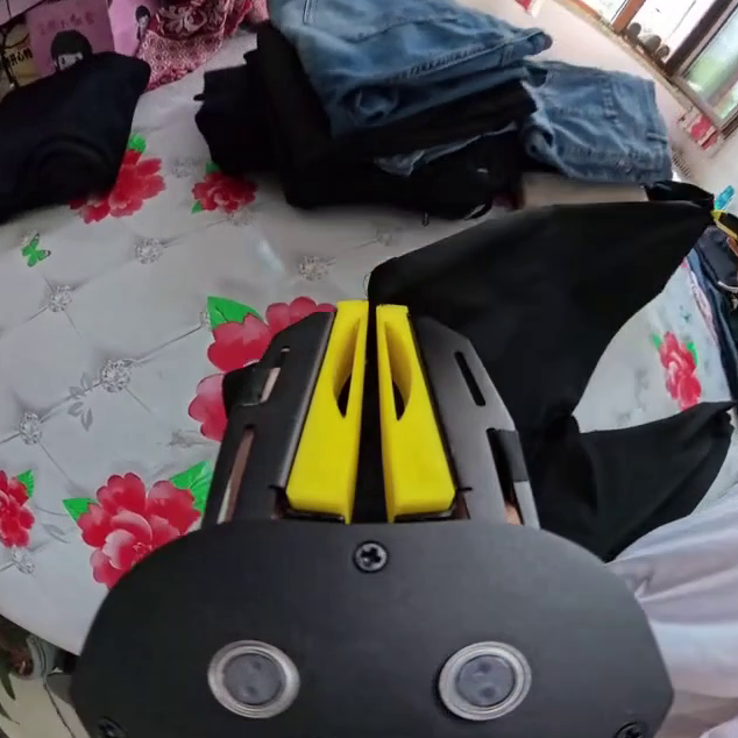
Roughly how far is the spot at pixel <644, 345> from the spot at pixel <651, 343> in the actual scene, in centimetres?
3.4
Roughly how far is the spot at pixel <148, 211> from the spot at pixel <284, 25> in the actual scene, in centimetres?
28.6
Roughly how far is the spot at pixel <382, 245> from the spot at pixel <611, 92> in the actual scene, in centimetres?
56.6
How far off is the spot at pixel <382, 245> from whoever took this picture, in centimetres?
41.1
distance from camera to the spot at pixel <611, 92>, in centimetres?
36.2
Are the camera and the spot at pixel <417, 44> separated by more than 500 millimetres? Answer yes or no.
No.
